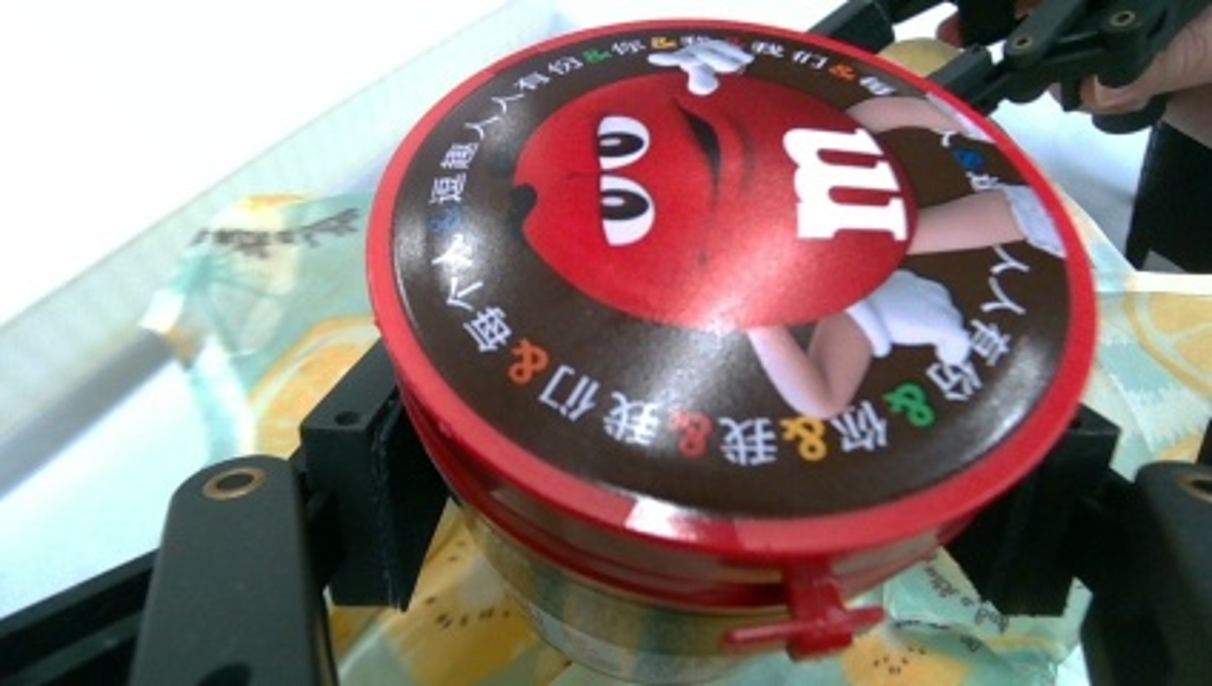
* **the round red-lidded tin at (x=733, y=301) width across:** 70 mm
* **the round red-lidded tin at (x=733, y=301) depth estimate:** 60 mm
